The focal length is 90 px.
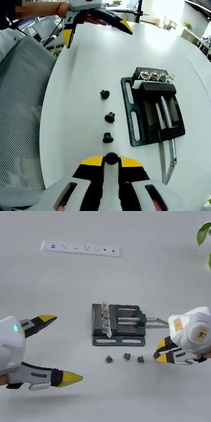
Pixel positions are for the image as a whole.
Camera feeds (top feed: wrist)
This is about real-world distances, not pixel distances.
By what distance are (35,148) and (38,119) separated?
2.85 inches

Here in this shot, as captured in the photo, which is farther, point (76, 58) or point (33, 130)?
point (76, 58)

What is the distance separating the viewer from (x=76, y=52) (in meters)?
0.27

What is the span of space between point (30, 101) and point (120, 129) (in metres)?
0.23

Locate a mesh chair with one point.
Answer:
(9, 110)

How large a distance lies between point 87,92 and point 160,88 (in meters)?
0.15

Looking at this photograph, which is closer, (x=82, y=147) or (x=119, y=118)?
(x=82, y=147)

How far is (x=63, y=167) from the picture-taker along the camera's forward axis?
0.14 metres

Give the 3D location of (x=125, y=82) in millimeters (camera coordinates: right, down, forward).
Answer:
(47, -54, 210)

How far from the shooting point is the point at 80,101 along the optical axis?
19.3 centimetres

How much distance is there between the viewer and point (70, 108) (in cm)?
18.7

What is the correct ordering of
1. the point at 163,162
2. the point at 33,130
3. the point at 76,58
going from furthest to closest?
the point at 76,58, the point at 33,130, the point at 163,162

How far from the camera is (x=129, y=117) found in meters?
0.17

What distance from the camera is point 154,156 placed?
14.1cm

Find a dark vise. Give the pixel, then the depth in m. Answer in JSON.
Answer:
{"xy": [154, 110], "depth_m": 0.153}

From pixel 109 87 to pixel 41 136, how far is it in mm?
189

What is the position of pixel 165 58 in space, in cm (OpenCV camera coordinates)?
(22.3, -18.5, 26.6)

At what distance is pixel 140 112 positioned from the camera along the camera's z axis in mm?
171

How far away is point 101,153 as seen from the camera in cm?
15.0
